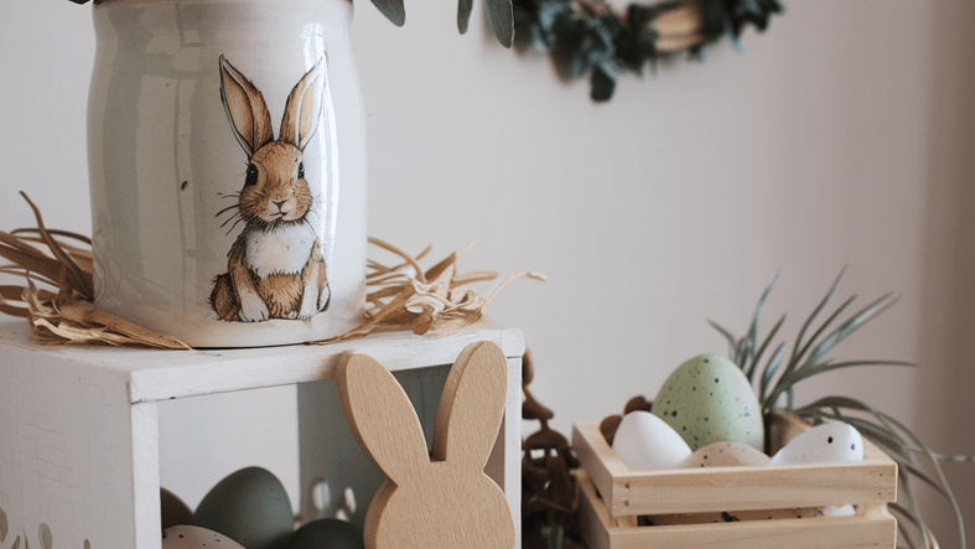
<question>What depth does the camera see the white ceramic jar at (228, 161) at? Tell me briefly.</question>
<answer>Depth: 70.7 centimeters.</answer>
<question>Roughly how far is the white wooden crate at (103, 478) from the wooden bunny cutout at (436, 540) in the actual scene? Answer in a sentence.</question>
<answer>I get 13.3 centimeters.</answer>
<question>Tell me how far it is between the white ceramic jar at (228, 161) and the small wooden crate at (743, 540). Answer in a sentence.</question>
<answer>The distance is about 27.1 centimeters.</answer>
